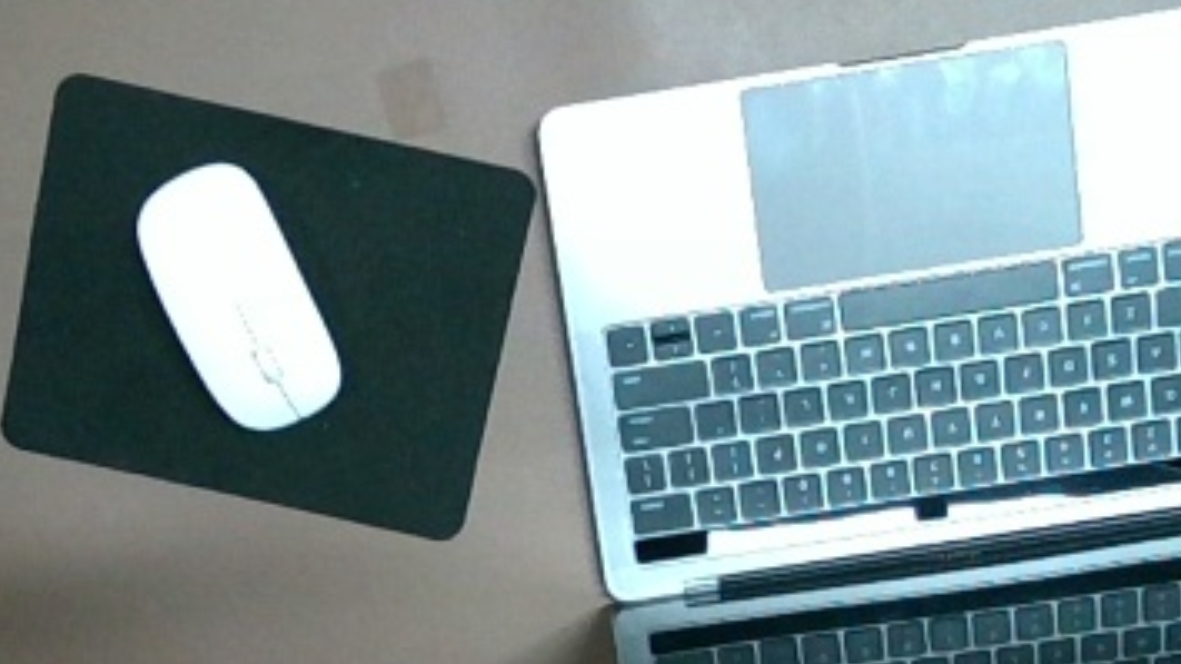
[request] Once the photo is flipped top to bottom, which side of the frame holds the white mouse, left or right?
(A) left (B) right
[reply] A
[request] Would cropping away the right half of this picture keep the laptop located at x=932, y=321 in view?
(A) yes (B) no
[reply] B
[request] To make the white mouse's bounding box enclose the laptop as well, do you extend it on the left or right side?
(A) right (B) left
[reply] A
